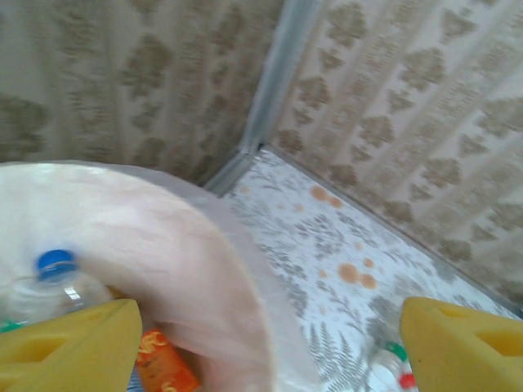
### For a person facing the camera, which one is on their right, the blue-capped bottle at pixel (55, 281) or the orange-labelled bottle at pixel (164, 366)?
The blue-capped bottle

### From which side of the photo should a sideways-moving cover start so that the orange-labelled bottle at pixel (164, 366) stays visible longer than the blue-capped bottle at pixel (55, 281), right or left?
Left

